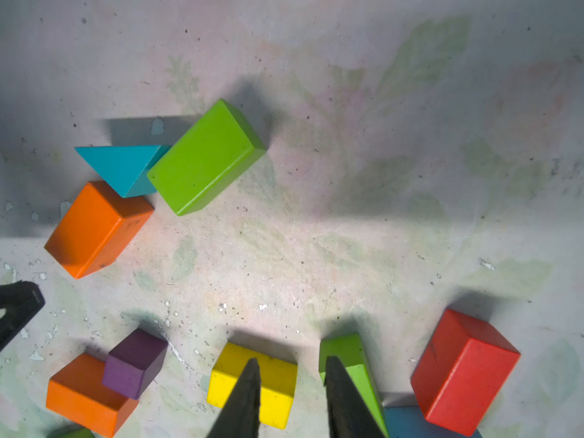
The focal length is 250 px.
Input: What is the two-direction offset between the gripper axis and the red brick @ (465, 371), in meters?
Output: 0.103 m right, 0.047 m down
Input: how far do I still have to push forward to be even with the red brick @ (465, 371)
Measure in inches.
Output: 1.2 in
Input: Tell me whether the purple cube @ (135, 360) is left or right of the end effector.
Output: left
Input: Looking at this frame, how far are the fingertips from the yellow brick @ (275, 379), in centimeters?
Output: 9.3 cm
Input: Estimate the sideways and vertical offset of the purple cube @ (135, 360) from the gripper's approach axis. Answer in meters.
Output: 0.111 m left, 0.076 m down
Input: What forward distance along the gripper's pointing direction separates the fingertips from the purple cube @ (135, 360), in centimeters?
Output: 5.6 cm
